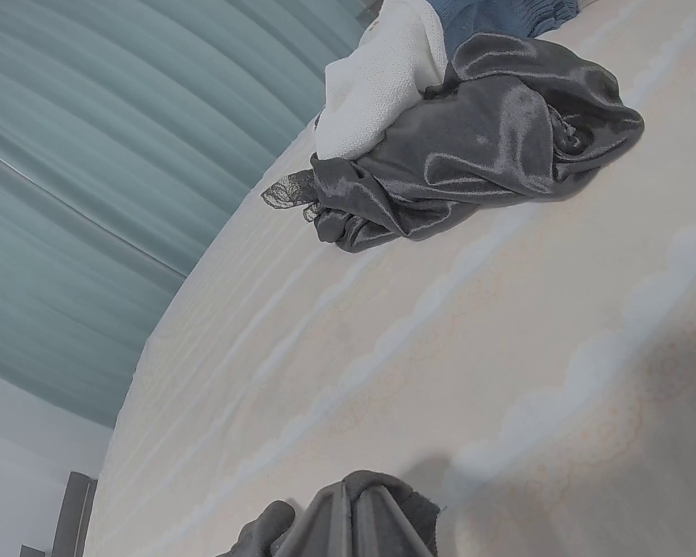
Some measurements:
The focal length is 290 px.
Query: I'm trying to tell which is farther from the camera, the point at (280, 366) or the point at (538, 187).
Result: The point at (280, 366) is more distant.
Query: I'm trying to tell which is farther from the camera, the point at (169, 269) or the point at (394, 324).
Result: The point at (169, 269) is more distant.
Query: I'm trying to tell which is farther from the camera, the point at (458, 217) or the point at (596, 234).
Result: The point at (458, 217) is more distant.
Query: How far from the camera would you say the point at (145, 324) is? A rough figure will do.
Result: 153 cm or so.
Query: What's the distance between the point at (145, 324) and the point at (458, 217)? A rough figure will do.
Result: ~188 cm
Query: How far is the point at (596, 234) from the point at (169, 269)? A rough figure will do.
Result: Estimated: 171 cm.
